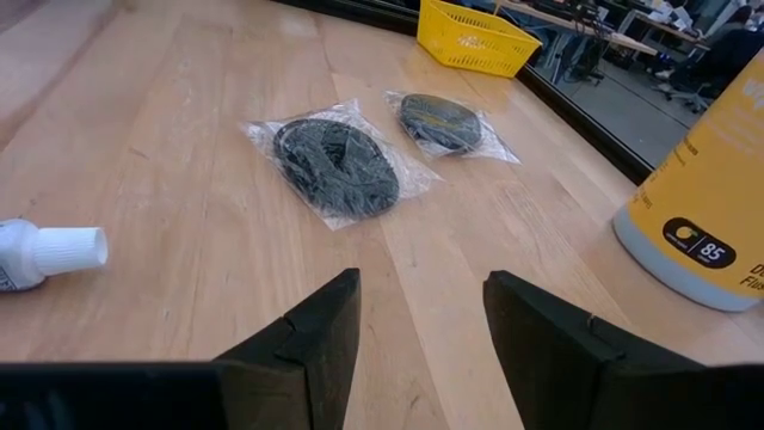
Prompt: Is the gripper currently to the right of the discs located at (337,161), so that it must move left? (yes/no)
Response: Yes

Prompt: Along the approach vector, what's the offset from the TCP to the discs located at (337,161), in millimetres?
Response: About 155 mm along the axis.

